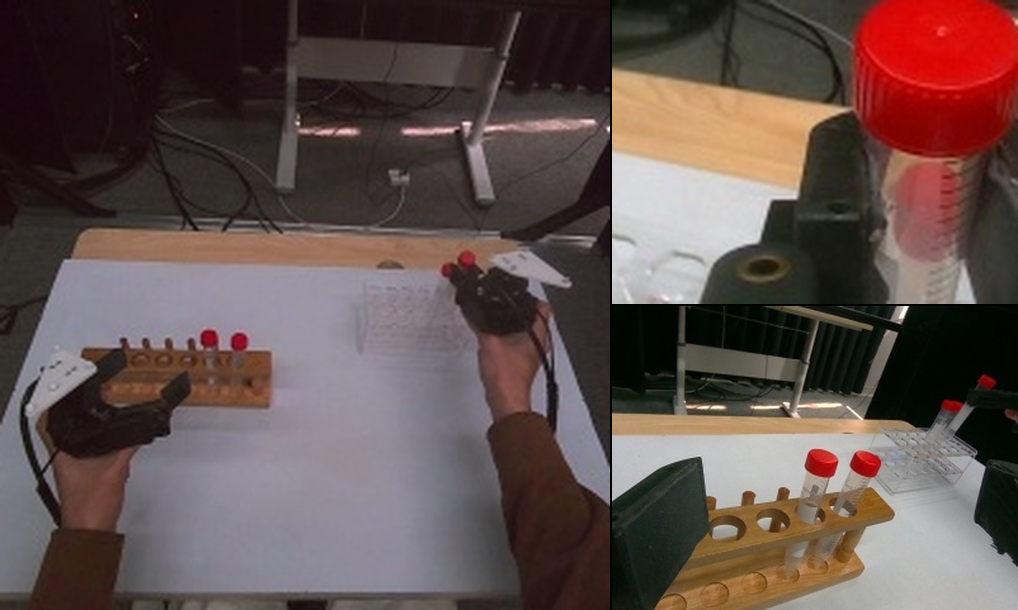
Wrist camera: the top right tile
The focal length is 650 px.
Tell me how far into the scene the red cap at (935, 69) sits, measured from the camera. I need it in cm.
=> 6.3 centimeters
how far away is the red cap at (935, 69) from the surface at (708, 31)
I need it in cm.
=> 169.6 centimeters
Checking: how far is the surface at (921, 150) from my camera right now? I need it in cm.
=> 6.9 centimeters
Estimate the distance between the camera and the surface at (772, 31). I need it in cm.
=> 169.6 centimeters
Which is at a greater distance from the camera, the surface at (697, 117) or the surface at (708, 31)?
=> the surface at (708, 31)
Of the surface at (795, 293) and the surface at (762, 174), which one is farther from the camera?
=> the surface at (762, 174)
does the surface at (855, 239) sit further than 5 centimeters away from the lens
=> yes
